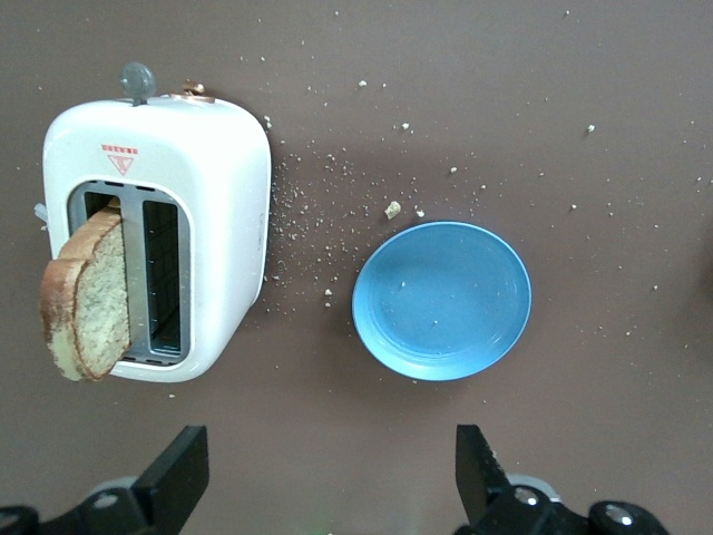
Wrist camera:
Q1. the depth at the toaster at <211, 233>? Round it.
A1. About 12 inches

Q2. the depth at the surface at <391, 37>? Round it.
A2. About 16 inches

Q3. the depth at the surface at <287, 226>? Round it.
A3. About 19 inches

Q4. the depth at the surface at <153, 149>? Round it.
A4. About 11 inches

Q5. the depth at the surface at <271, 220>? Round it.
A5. About 19 inches

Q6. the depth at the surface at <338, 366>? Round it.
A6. About 21 inches

